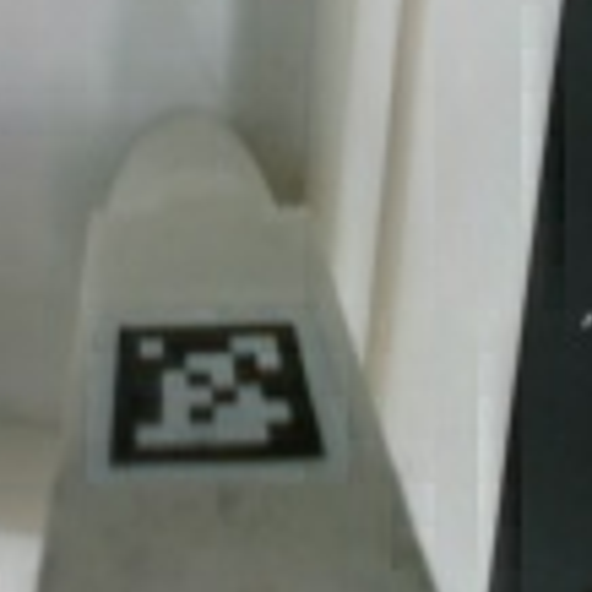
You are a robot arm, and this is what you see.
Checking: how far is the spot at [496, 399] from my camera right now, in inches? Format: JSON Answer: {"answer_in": 5.3}
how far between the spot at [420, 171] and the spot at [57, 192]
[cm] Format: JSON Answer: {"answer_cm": 6.1}
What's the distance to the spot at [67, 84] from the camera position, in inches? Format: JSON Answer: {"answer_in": 5.5}
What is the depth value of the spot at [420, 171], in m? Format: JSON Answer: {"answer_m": 0.127}
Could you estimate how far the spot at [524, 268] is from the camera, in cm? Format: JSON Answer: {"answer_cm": 13.2}
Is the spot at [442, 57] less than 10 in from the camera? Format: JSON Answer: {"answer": true}
